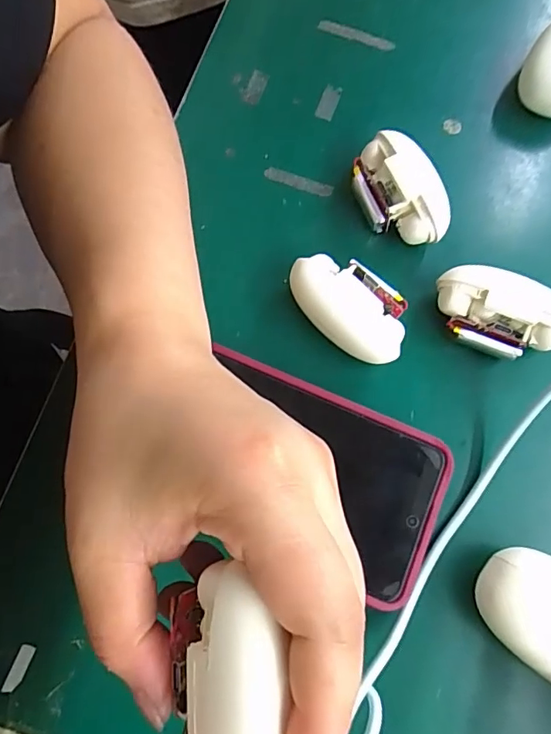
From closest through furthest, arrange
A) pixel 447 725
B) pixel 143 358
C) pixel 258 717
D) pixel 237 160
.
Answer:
pixel 258 717 → pixel 143 358 → pixel 447 725 → pixel 237 160

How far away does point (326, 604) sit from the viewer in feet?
0.369

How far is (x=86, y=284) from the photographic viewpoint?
0.177 metres

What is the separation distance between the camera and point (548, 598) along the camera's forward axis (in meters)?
0.212

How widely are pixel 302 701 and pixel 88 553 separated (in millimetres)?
66

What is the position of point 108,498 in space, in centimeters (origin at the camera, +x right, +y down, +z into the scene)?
(-4.5, 3.6, 13.5)

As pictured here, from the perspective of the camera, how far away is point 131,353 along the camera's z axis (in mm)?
160

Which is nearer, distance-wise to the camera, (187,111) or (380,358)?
(380,358)

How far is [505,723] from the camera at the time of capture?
0.223 meters

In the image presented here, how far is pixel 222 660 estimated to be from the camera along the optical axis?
0.122 metres

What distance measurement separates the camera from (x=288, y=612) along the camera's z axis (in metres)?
0.114

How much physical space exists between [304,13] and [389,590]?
32.8cm

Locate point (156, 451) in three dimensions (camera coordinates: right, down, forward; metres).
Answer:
(-0.031, 0.022, 0.130)

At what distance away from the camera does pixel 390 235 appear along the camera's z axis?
0.281 metres

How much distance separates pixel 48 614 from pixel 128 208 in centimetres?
18.1

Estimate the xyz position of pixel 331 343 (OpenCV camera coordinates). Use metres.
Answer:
(0.028, -0.012, 0.261)

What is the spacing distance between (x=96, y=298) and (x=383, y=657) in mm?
186

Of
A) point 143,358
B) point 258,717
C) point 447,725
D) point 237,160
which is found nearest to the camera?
point 258,717

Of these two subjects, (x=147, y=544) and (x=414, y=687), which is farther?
(x=414, y=687)

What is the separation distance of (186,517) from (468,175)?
258 millimetres

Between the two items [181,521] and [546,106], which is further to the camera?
[546,106]

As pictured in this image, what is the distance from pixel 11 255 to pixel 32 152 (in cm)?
109.1

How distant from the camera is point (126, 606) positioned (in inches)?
5.33
